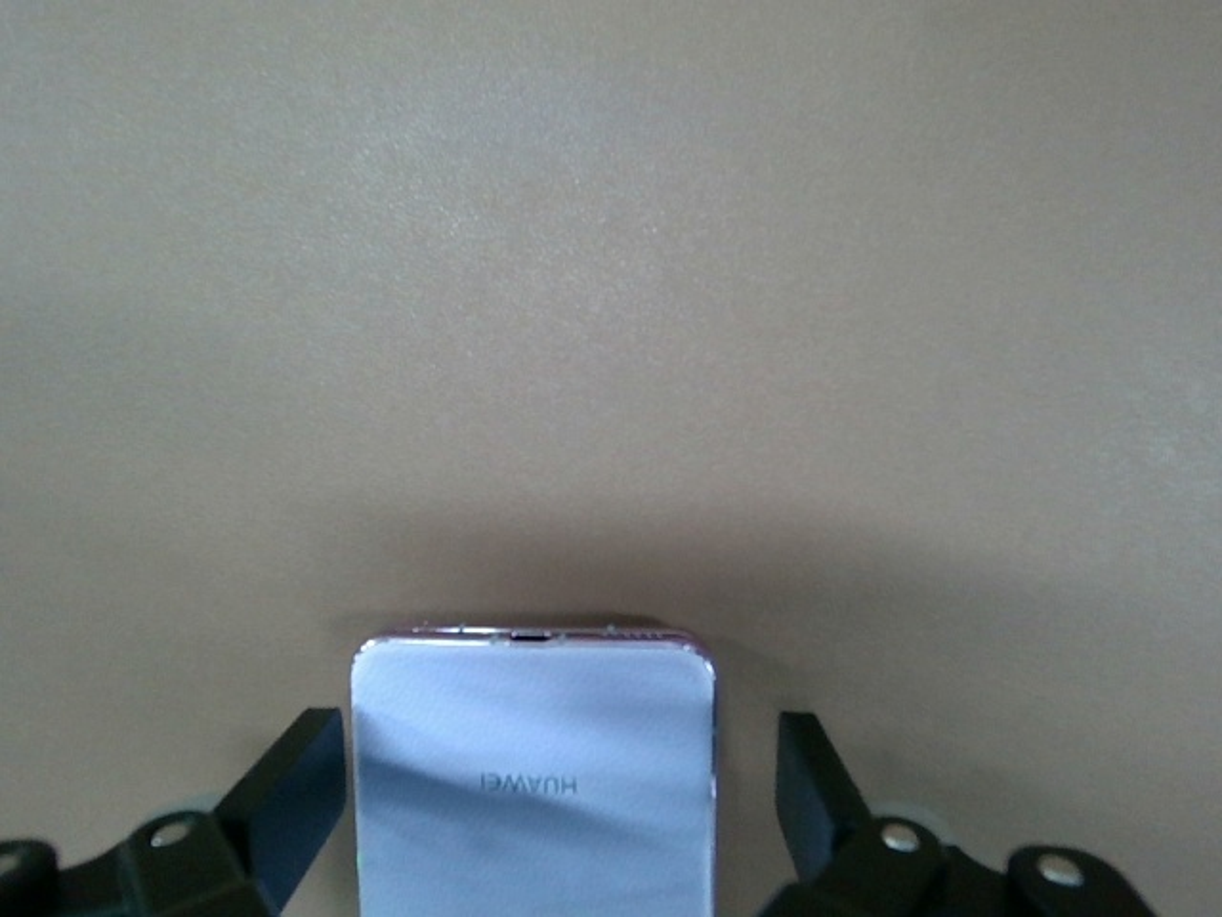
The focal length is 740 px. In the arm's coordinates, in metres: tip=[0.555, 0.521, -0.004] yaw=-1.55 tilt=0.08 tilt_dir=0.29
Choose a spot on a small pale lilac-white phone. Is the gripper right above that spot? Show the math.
Small pale lilac-white phone: pixel (535, 784)
Spot straight below the gripper: (566, 730)
Offset right in the image: about -0.004 m
Offset up in the image: about -0.002 m
Image right, in the arm's axes = (cos(yaw), sin(yaw)) = (cos(-1.55), sin(-1.55)) = (0.021, -1.000)
Image up, in the arm's axes = (-sin(yaw), cos(yaw)) = (1.000, 0.021)
Move = offset right * image right + offset up * image up = -0.004 * (0.021, -1.000) + (-0.002) * (1.000, 0.021) = (-0.002, 0.004) m
Goal = tip + move = (0.555, 0.521) + (-0.002, 0.004) = (0.553, 0.525) m
Length of the move = sqrt((-0.002)^2 + 0.004^2) = 0.004 m
Lined up (within 0.02 m)? 0.004 < 0.02, so yes
